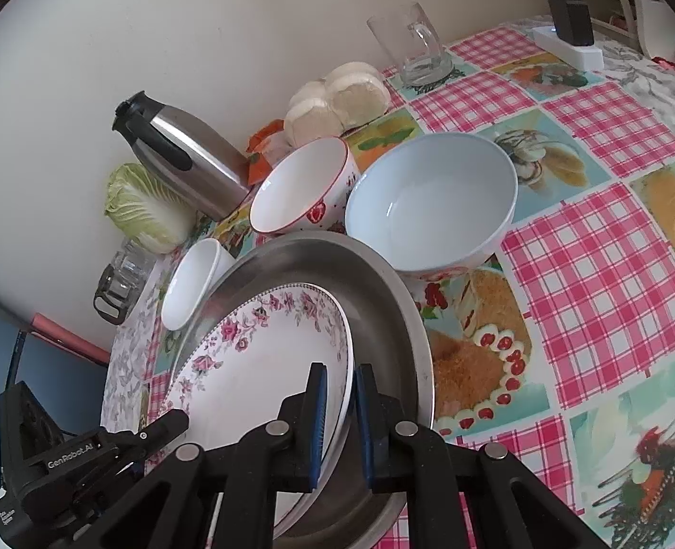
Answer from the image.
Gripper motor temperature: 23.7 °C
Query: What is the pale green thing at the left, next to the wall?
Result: A head of cabbage
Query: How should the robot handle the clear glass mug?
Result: Gently, because it can break.
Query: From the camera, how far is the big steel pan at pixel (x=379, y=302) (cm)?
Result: 15.0 cm
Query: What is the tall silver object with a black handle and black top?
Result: It is a metal jug, like a thermos or kettle.
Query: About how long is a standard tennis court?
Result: About 24 metres
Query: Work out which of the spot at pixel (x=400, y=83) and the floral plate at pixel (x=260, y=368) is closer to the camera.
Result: the floral plate at pixel (x=260, y=368)
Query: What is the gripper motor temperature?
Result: 23.7 °C
